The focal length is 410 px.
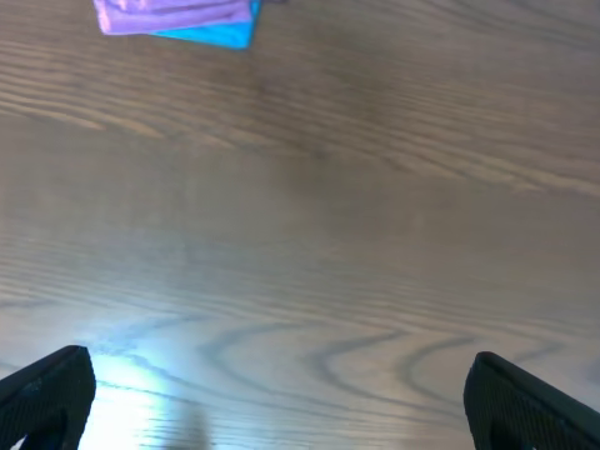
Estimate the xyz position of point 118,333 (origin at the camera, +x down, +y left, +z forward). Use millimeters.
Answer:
(108, 182, 394)

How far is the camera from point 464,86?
494mm

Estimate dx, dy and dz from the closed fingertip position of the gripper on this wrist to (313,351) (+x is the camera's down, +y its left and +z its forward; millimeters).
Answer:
(99, -20, 332)

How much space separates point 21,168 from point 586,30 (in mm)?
690

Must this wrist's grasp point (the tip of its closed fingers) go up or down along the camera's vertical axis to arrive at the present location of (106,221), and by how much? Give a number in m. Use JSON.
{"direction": "up", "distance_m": 0.037}

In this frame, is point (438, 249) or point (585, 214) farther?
point (585, 214)

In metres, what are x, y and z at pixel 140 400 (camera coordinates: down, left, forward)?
(0.174, 0.158, 0.391)

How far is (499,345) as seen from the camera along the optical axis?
0.466m

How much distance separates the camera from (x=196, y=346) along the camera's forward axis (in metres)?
0.406

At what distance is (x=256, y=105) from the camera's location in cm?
44.5

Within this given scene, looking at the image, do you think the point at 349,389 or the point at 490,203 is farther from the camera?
the point at 490,203

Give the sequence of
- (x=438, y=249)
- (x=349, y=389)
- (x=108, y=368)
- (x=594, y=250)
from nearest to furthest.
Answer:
1. (x=108, y=368)
2. (x=349, y=389)
3. (x=438, y=249)
4. (x=594, y=250)

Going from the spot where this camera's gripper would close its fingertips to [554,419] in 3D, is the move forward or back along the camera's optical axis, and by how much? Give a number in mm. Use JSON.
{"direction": "back", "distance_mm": 26}

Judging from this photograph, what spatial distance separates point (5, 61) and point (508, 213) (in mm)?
576

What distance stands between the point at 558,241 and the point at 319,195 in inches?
11.52

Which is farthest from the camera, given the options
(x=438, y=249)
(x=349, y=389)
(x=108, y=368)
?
(x=438, y=249)

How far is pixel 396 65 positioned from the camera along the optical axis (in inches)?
18.96

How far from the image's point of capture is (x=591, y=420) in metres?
0.066

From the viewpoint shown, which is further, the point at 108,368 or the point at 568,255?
the point at 568,255

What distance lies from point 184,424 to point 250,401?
0.226ft

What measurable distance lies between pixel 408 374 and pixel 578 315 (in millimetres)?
220

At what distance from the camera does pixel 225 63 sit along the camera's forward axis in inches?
17.49

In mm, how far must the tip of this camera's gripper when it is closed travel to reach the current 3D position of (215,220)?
341

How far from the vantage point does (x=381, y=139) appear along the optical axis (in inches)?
18.39

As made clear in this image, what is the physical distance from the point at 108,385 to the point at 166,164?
0.230 metres

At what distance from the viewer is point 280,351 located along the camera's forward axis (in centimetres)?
42.1

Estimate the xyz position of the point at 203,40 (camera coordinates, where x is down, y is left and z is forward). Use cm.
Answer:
(-20.2, 10.6, 43.7)
